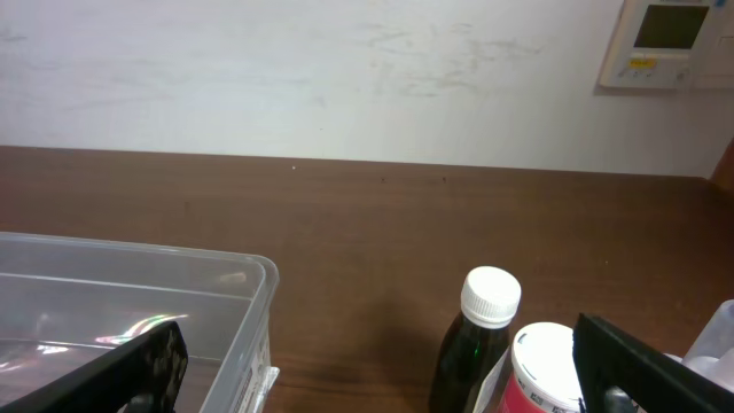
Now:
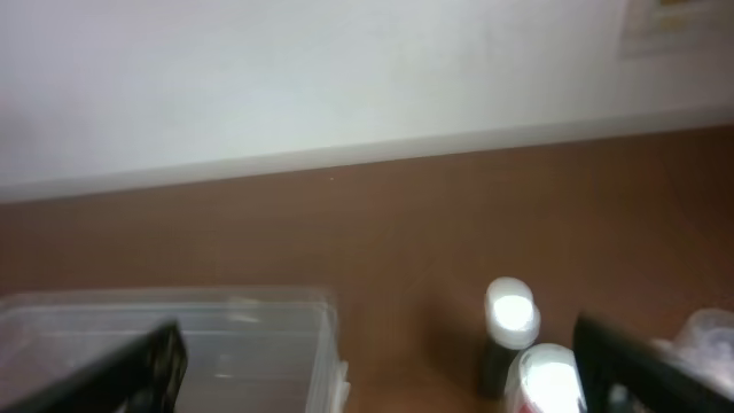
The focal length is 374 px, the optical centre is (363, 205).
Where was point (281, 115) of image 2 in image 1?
[253, 94]
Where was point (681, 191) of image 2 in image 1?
[653, 224]
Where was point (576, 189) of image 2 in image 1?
[551, 210]
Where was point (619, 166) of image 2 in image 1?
[593, 196]
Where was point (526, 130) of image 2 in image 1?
[503, 154]
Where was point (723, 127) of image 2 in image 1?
[686, 178]
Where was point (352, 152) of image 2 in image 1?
[323, 148]
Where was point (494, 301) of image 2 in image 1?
[476, 267]
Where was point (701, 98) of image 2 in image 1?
[667, 150]
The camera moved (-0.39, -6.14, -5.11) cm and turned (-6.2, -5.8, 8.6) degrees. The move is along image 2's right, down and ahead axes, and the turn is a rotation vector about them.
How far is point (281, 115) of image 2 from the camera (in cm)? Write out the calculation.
In image 1: (253, 94)
Lens distortion: small
With the camera's turn undone = (253, 94) rotated by (6.2, 5.8, -8.6) degrees = (271, 67)
Parallax in y = 67 - 115 = -48 px
Pixels from centre = 67 - 205 = -138 px
Depth = (focal length * move down - pixels from centre * move ahead) / parallax = (374 * (-6.14) - (-138) * (-5.11)) / (-48) = (-2296.36 - 705.18) / (-48) = -3001.54 / (-48) = 62.5 cm
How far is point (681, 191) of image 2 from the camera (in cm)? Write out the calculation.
In image 1: (653, 224)
Lens distortion: small
With the camera's turn undone = (653, 224) rotated by (6.2, 5.8, -8.6) degrees = (718, 133)
Parallax in y = 133 - 191 = -58 px
Pixels from centre = 133 - 205 = -72 px
Depth = (focal length * move down - pixels from centre * move ahead) / parallax = (374 * (-6.14) - (-72) * (-5.11)) / (-58) = (-2296.36 - 367.92) / (-58) = -2664.28 / (-58) = 45.9 cm
